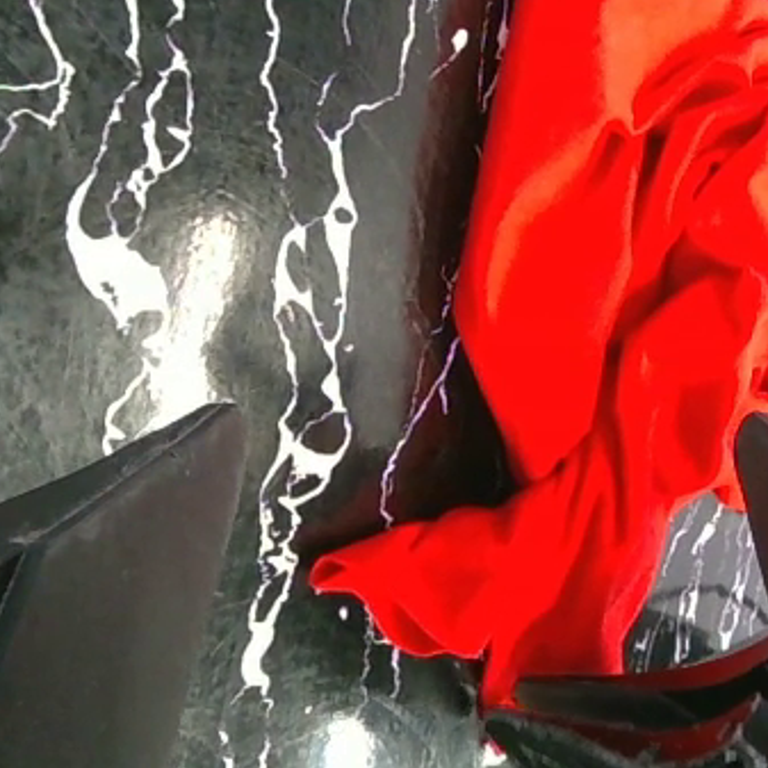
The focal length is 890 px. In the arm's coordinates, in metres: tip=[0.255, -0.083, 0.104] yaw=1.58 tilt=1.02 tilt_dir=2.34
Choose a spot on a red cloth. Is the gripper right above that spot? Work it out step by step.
Red cloth: at (671, 213)
Where the gripper would land: (179, 326)
Gap right in the image ≈ 0.156 m
Gap up in the image ≈ 0.017 m
Image right, in the arm's axes = (cos(yaw), sin(yaw)) = (cos(1.58), sin(1.58)) = (-0.009, 1.000)
Image up, in the arm's axes = (-sin(yaw), cos(yaw)) = (-1.000, -0.009)
Move = gap right · image right + gap up · image up = 0.156 · (-0.009, 1.000) + 0.017 · (-1.000, -0.009) = (-0.018, 0.156) m
Target = tip + move = (0.255, -0.083) + (-0.018, 0.156) = (0.237, 0.073) m
Length of the move = √((-0.018)² + 0.156²) = 0.157 m
Lined up (within 0.02 m)? 0.157 ≥ 0.02, so no
